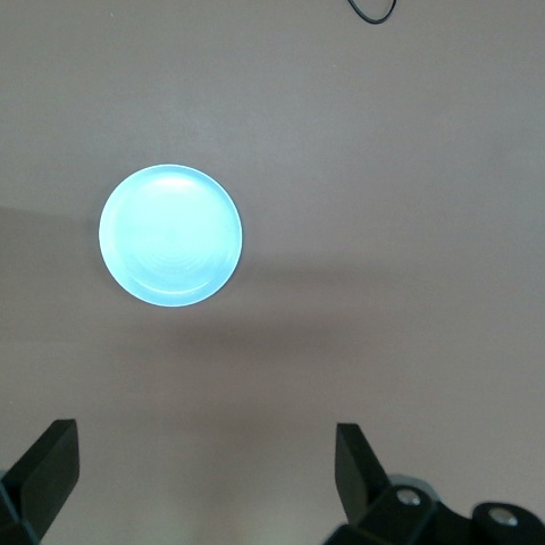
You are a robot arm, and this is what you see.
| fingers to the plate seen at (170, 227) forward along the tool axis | 0.44 m. |
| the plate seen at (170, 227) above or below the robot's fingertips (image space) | Above. |
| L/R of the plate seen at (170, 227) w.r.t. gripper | Left. |
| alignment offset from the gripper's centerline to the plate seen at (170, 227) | Left 0.08 m and up 0.07 m. |
